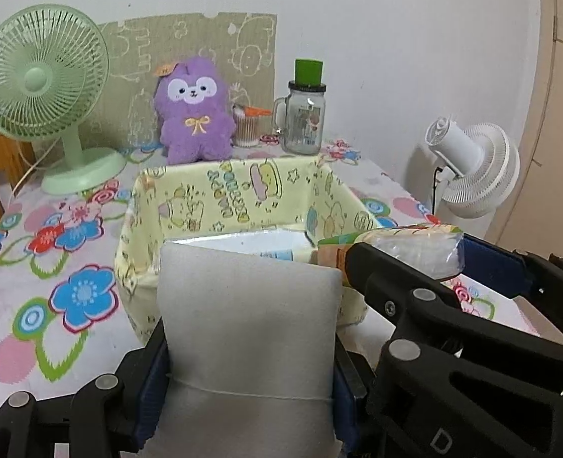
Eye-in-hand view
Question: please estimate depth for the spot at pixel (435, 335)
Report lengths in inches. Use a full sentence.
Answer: Measured from the camera, the spot at pixel (435, 335) is 2.8 in away.

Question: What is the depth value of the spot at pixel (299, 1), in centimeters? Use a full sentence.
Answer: The spot at pixel (299, 1) lies at roughly 54.0 cm from the camera.

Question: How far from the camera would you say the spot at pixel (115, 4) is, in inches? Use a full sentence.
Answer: The spot at pixel (115, 4) appears at a camera distance of 16.6 in.

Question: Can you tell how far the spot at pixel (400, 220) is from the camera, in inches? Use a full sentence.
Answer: The spot at pixel (400, 220) has a depth from the camera of 17.0 in.

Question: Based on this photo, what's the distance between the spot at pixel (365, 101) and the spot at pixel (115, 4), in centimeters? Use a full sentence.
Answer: The spot at pixel (115, 4) lies at a distance from the spot at pixel (365, 101) of about 62.4 cm.

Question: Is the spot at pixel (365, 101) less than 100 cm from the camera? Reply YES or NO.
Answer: YES

